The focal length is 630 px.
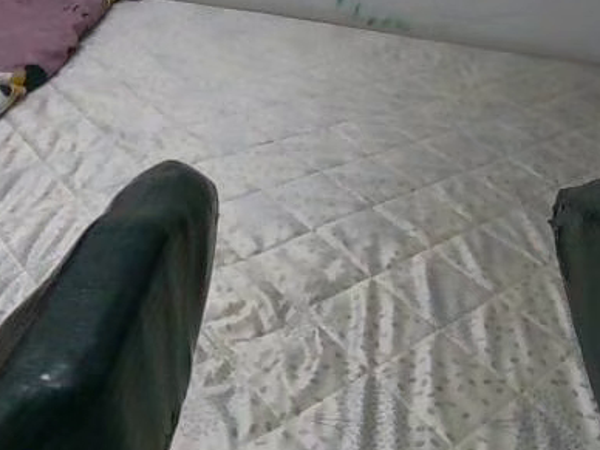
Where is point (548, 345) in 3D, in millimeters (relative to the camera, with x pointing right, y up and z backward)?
(252, -122, -640)

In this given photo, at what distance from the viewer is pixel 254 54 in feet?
3.758

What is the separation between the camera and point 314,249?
0.719m

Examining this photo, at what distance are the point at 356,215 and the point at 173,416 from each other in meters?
0.699

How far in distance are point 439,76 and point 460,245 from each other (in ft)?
1.696

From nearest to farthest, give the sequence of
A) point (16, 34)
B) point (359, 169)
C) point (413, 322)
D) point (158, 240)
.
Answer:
point (158, 240), point (413, 322), point (359, 169), point (16, 34)

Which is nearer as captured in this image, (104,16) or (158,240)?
(158,240)

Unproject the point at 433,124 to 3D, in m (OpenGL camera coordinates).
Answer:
(0.217, 0.162, -1.003)

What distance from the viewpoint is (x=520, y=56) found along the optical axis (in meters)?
1.304

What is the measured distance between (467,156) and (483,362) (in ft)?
1.321

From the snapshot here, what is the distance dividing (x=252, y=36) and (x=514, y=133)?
0.540m

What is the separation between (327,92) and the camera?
3.453 feet

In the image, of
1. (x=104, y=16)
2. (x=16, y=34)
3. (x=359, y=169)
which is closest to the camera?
(x=359, y=169)

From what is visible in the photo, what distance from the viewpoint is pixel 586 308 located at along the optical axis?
0.093 m

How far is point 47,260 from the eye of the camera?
665 millimetres

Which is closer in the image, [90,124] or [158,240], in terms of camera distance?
[158,240]

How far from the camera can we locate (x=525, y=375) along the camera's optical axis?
0.605 meters

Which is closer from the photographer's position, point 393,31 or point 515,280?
point 515,280

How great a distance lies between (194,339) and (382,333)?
55.2 cm

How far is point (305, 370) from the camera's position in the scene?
58.4cm

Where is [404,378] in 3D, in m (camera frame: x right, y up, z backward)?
(0.096, -0.139, -0.586)

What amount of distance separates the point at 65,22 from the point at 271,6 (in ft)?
1.466

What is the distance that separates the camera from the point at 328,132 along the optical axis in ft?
3.096
